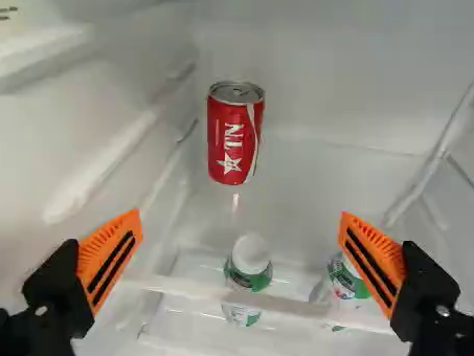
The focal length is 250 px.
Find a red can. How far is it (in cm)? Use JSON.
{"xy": [235, 146], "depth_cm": 24.9}
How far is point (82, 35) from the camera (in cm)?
14.5
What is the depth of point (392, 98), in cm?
34.1
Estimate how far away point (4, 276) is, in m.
0.123
